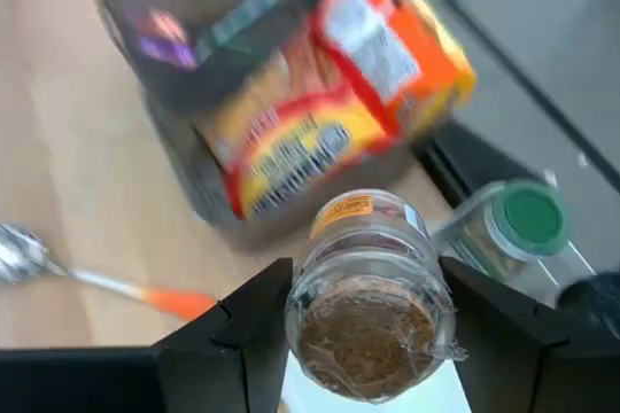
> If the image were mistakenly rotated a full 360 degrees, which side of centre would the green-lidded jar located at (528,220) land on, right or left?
right
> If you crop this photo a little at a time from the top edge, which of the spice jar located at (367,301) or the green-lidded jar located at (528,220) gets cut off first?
the green-lidded jar
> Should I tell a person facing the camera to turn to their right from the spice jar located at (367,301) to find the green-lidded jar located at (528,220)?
no
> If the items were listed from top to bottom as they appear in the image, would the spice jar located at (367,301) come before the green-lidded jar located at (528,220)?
no
